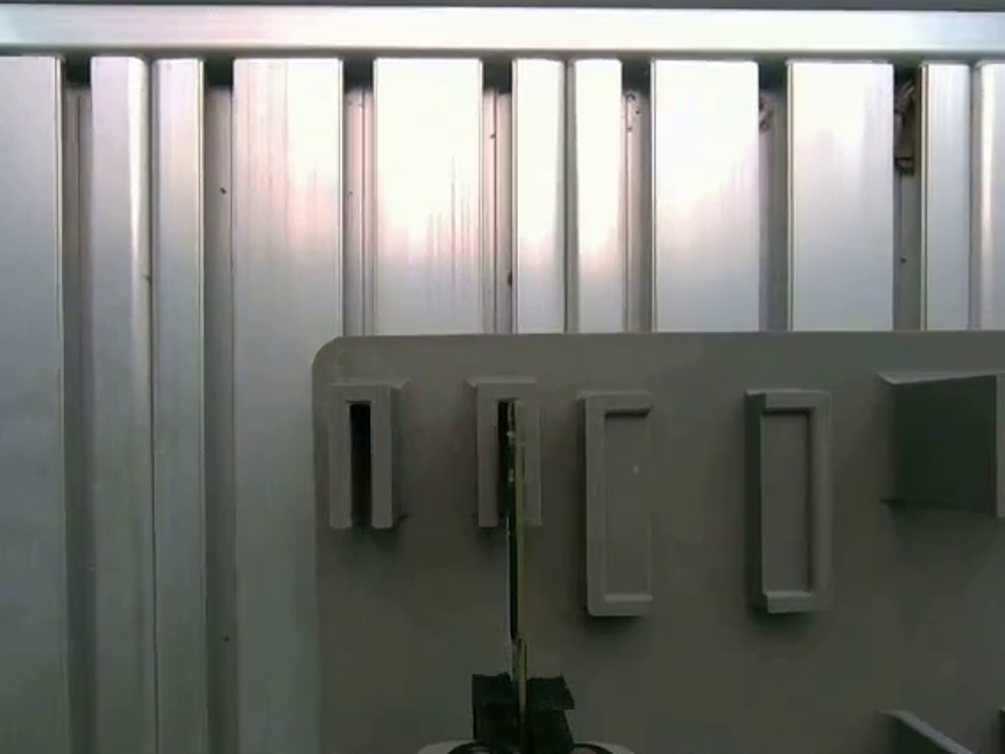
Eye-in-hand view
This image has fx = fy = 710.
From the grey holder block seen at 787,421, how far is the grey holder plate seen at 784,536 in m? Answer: 0.031
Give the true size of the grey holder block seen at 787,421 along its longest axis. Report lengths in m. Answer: 0.058
